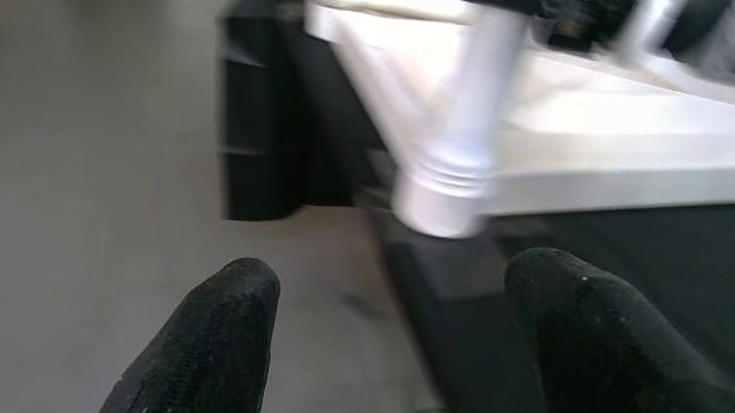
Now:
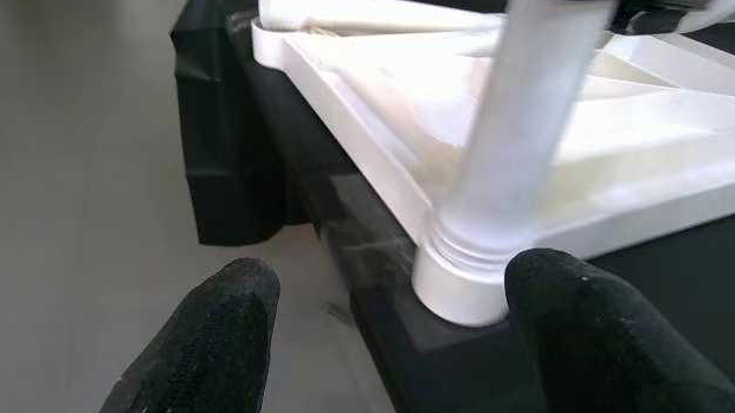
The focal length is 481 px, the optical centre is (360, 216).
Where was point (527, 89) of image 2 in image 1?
moved
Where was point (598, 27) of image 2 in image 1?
moved
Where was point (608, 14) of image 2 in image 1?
moved
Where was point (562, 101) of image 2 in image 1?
moved
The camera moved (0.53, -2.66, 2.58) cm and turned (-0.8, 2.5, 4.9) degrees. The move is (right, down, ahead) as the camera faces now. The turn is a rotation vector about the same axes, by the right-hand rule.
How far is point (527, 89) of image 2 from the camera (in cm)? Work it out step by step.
Same point in image 1: it moved, so can't triangulate
Depth ~ 17.1 cm
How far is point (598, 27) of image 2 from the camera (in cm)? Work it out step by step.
Same point in image 1: it moved, so can't triangulate
Depth ~ 15.8 cm
